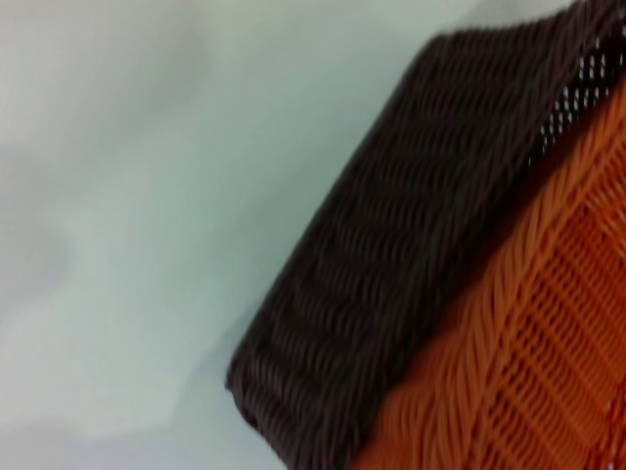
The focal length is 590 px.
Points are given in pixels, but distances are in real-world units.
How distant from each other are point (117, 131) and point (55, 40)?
0.126ft

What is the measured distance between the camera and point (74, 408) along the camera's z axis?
24.9cm

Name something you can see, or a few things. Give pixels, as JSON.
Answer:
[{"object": "orange weave", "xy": [528, 373]}]

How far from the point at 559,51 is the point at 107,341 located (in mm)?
228

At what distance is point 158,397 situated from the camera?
276 mm

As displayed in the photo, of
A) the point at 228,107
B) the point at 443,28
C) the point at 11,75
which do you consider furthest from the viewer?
the point at 443,28

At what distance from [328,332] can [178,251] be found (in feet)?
0.247

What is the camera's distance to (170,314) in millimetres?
269

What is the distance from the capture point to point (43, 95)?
0.690ft

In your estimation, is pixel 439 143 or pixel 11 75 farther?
pixel 439 143

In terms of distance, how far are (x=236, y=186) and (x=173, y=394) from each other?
10.2cm

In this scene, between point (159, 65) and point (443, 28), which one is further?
point (443, 28)

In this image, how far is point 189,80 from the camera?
0.246 metres

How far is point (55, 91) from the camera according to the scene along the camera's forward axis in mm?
213

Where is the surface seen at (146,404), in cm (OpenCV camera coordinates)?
(-7.9, 7.7, 27.3)

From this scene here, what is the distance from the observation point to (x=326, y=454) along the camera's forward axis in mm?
225

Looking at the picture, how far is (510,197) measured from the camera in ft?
0.790

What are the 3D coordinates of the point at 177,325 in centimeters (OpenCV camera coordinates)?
(-6.5, 4.1, 27.3)
